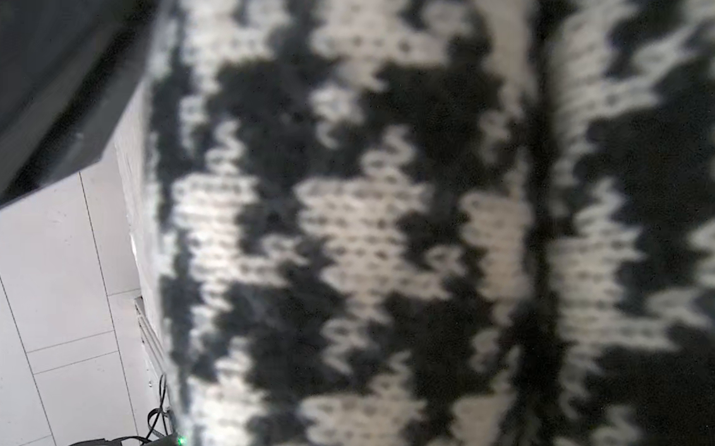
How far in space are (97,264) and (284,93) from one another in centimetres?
73.5

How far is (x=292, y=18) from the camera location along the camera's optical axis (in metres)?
0.052

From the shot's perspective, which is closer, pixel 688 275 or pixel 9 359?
pixel 688 275

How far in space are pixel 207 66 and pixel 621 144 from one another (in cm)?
5.1

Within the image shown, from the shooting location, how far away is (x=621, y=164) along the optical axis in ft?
0.180

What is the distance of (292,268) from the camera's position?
52 mm

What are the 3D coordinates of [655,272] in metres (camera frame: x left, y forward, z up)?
(-0.037, 0.053, -0.006)

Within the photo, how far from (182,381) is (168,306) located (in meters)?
0.010

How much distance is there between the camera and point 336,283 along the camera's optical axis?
0.171 feet

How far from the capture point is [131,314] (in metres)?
0.699

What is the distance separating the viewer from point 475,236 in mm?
57

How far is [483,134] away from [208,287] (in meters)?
0.040

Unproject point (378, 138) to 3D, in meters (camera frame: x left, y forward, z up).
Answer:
(-0.002, 0.052, 0.009)

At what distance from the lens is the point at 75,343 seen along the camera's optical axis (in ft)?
2.179

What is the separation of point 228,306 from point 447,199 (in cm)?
3.1

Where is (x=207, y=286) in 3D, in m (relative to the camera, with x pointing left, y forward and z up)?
(0.020, 0.054, -0.008)

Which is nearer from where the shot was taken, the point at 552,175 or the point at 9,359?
the point at 552,175

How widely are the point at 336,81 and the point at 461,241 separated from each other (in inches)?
0.95

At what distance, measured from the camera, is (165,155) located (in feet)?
0.187

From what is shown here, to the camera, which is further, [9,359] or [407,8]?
[9,359]

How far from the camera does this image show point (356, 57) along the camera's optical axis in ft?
0.170
